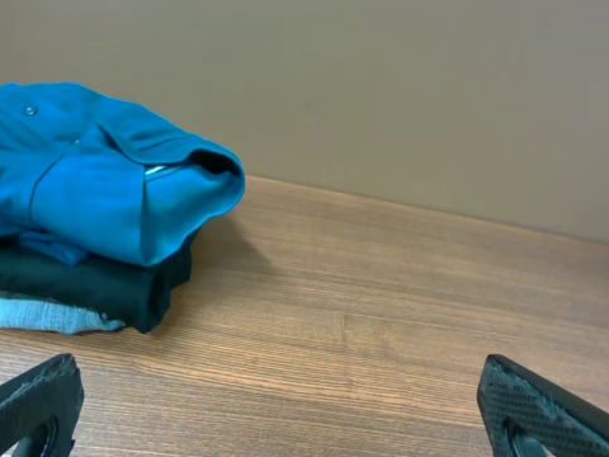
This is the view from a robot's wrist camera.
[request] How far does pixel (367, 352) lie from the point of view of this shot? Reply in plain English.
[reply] 35.4 cm.
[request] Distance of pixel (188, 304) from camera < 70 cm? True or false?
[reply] True
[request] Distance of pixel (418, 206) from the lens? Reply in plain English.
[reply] About 65.4 cm from the camera.
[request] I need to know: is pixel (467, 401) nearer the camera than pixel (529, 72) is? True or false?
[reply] True
